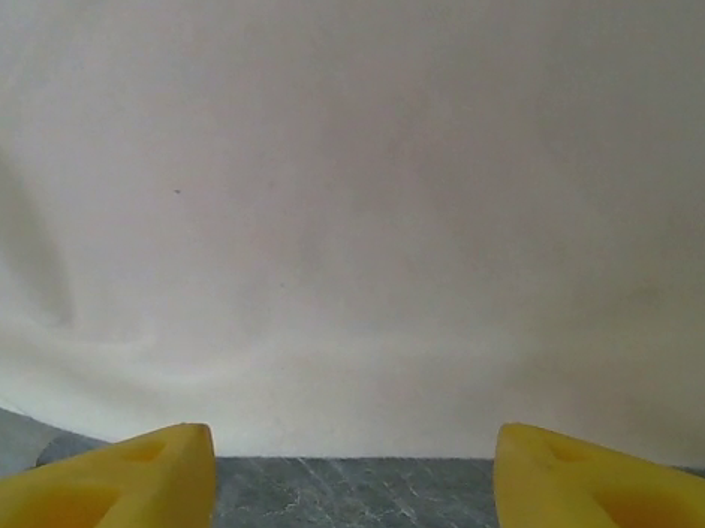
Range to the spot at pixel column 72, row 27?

11.3 cm or so.

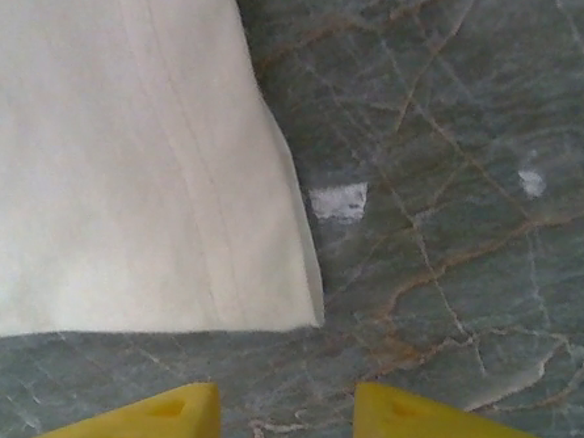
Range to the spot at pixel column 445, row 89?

8.4 cm or so.

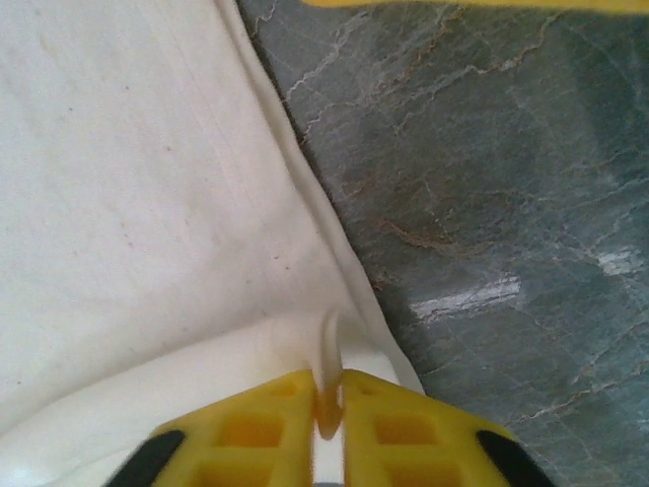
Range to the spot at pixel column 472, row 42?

8.7 cm or so.

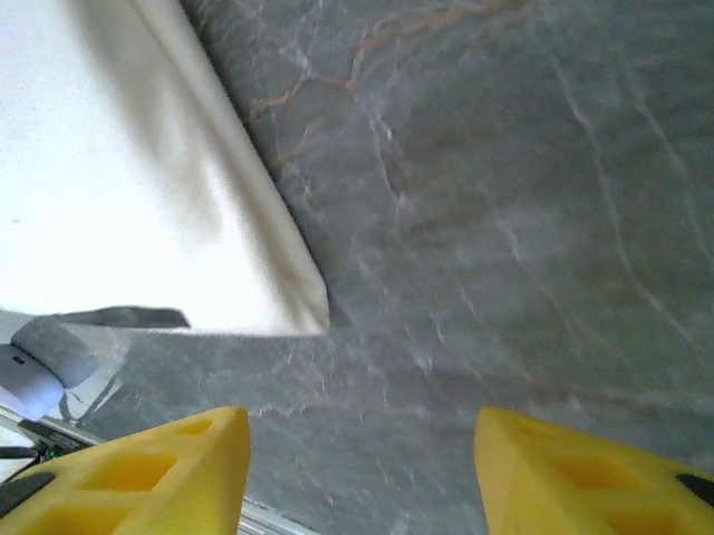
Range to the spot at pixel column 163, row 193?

9.3 cm or so.

